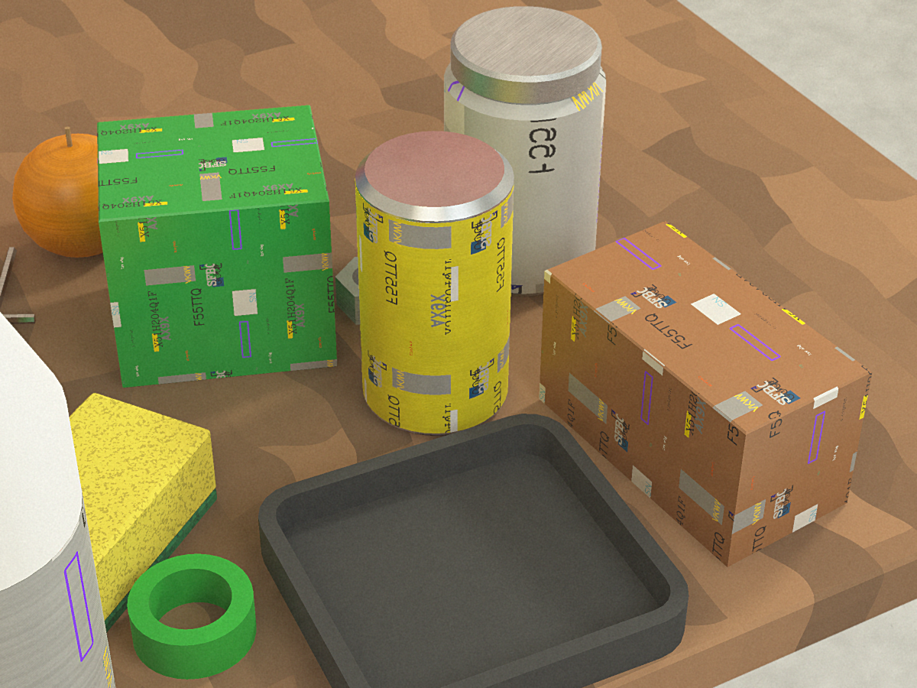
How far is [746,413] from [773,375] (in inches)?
1.05

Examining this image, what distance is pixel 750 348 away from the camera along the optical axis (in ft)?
2.380

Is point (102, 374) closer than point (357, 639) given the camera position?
No

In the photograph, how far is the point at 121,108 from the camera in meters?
1.011

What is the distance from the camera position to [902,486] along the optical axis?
2.524 ft

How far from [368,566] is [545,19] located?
27.8 cm

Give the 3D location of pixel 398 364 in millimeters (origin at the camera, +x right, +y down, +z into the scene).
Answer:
(-26, 9, 768)

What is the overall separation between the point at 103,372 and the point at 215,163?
0.113m

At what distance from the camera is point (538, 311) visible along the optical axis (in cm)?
86.5

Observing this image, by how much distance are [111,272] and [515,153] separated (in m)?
0.189

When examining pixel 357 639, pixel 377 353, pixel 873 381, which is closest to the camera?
pixel 357 639

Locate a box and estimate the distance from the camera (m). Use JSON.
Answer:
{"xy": [701, 389], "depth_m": 0.705}

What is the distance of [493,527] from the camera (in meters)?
0.744

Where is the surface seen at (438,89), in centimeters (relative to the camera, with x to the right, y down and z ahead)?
(-1.2, -14.7, 103.0)

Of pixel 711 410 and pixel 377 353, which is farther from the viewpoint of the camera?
pixel 377 353

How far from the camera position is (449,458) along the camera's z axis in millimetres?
762

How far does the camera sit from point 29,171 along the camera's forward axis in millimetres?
867

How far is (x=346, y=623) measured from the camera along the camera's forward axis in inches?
27.63
